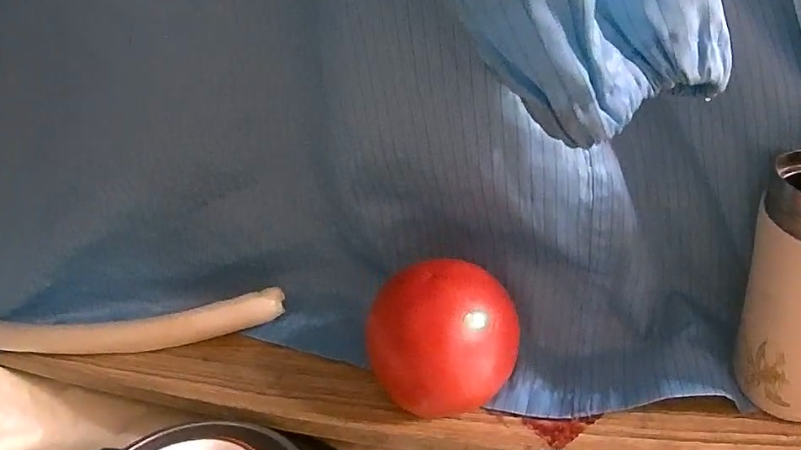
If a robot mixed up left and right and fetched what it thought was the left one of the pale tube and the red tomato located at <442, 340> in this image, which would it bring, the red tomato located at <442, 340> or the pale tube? the red tomato
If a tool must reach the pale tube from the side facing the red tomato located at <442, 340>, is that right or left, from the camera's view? right
